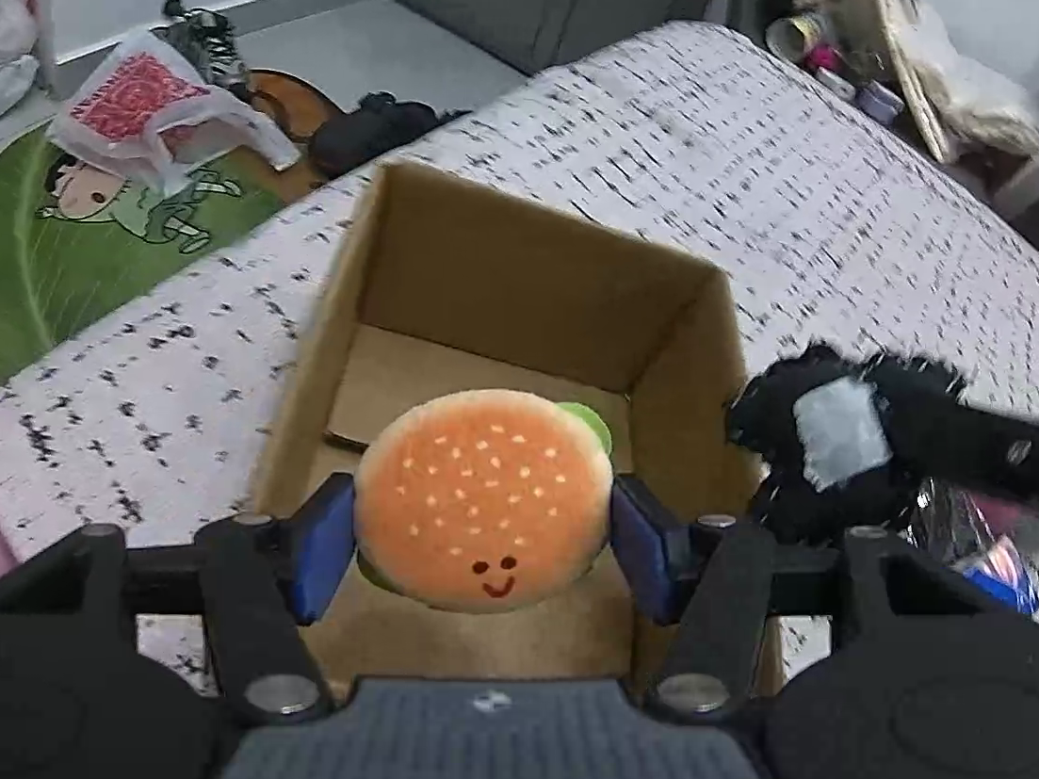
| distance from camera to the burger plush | 130 millimeters |
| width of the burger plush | 49 millimeters |
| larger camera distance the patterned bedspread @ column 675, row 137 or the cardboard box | the patterned bedspread |
